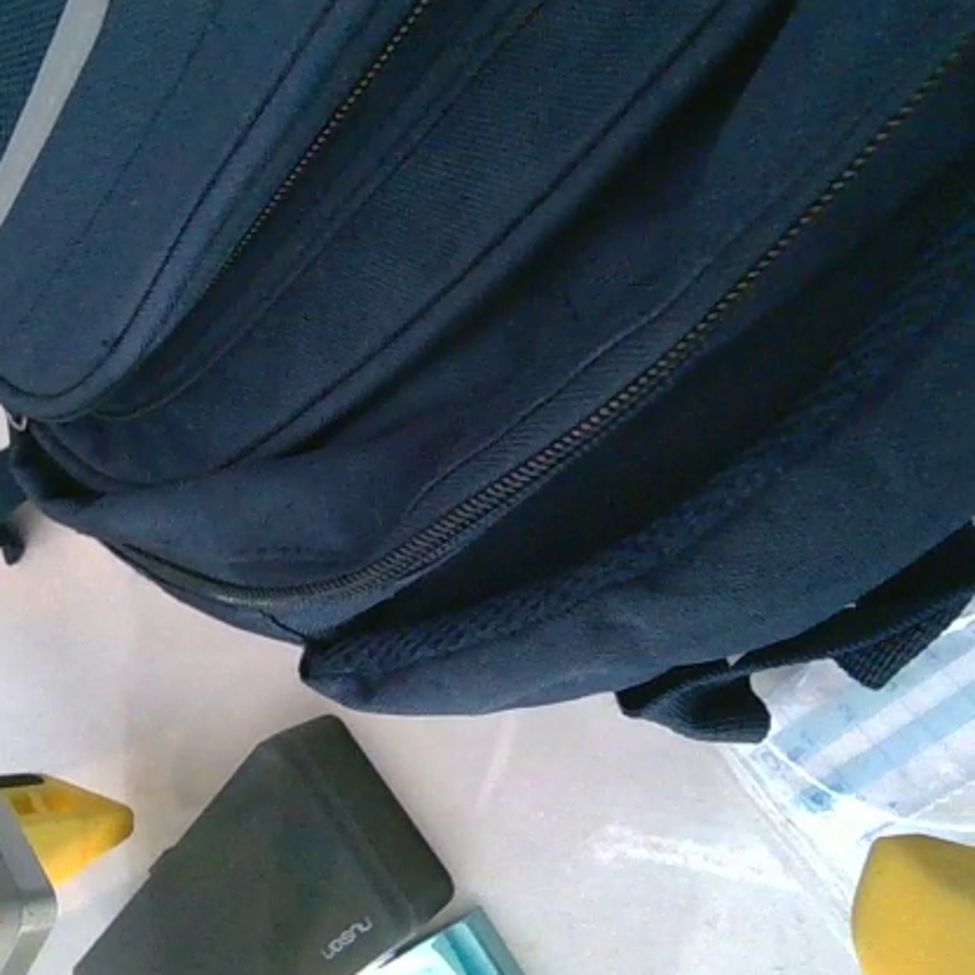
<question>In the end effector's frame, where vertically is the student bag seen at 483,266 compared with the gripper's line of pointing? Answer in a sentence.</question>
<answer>The up/down offset of the student bag seen at 483,266 from the tool axis, in the end effector's frame, is 4.7 cm up.</answer>
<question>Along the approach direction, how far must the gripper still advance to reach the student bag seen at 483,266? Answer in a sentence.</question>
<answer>The approach-axis offset between the TCP and the student bag seen at 483,266 is 8.0 cm.</answer>
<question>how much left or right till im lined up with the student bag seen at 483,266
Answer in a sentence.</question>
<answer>The lateral move that lines the hand up with the student bag seen at 483,266 is 1.0 cm to the right.</answer>
